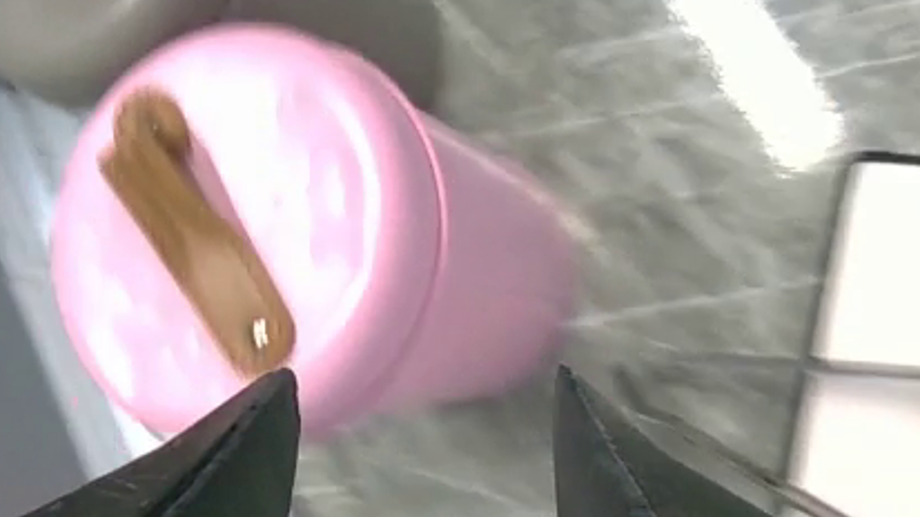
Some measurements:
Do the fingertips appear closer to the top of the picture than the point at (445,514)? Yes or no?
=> Yes.
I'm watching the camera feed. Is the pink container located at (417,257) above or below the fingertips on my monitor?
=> Above.
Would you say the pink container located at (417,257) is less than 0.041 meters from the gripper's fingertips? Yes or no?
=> No.
